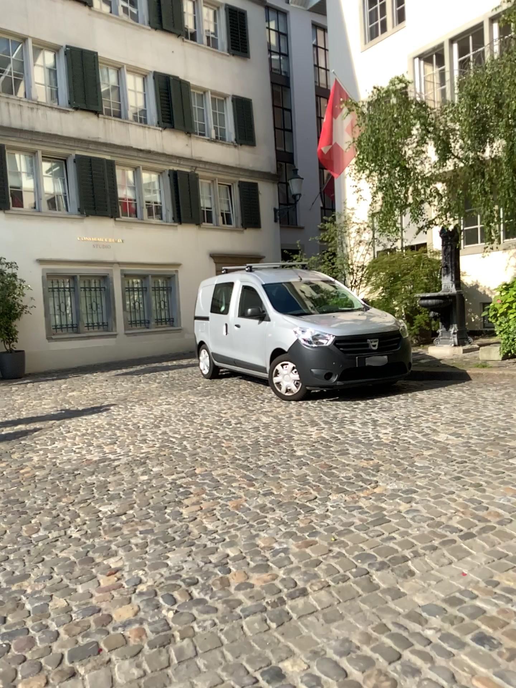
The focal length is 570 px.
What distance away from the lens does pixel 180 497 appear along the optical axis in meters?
3.93

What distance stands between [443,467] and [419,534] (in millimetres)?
1051

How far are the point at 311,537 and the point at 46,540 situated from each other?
1.58m

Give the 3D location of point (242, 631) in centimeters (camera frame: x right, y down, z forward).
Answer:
(-7, 120, 237)

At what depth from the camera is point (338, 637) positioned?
7.45 ft

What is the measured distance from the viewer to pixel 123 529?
3.45m

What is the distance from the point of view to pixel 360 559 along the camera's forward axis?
112 inches

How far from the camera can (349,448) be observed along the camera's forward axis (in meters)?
4.66

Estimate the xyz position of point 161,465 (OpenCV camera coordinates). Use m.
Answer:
(-0.81, 1.02, 4.73)

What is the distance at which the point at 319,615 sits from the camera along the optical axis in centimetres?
242

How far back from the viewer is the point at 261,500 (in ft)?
12.3

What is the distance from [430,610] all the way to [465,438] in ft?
8.07

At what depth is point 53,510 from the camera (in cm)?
384

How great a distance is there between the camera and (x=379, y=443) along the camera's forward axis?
4.72m

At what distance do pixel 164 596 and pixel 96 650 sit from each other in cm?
42

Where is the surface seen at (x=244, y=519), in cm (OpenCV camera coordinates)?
(-9, 107, 346)
